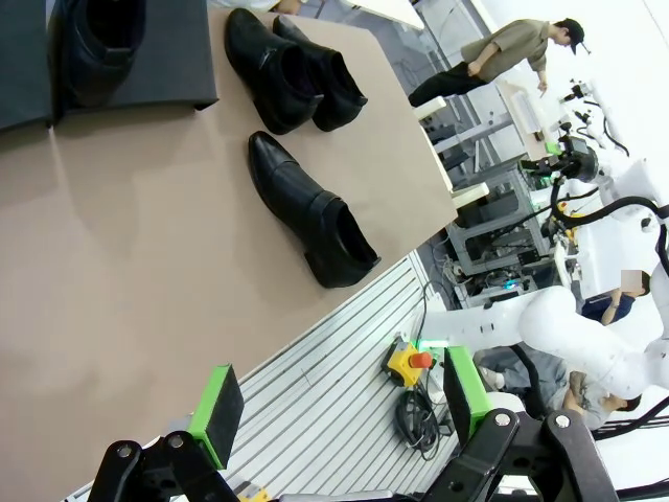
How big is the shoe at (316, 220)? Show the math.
Real size: about 27.1 cm
Opposite edges: (256, 132), (358, 280)
Apparent size = sqrt((358 - 256)^2 + (280 - 132)^2) = 180 px
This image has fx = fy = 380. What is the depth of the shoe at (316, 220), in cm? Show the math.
Depth = focal length * real size / apparent size = 380 * 27.1 / 180 = 57.2 cm
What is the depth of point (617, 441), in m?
1.976
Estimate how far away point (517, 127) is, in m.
2.216
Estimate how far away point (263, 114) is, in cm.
58.8
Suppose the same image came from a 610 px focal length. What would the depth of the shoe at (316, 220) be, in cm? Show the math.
Depth = focal length * real size / apparent size = 610 * 27.1 / 180 = 91.8 cm
